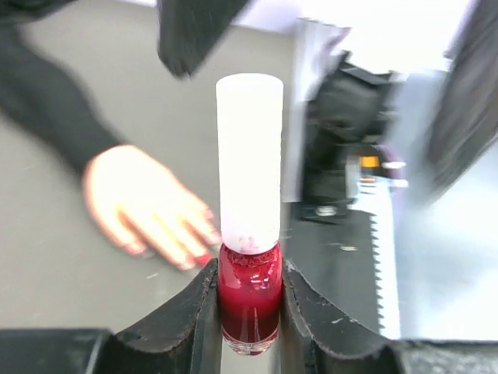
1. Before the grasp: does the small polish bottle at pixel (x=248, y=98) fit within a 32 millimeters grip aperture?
yes
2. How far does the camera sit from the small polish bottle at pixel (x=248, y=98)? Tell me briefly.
The distance from the camera to the small polish bottle at pixel (x=248, y=98) is 76 millimeters.
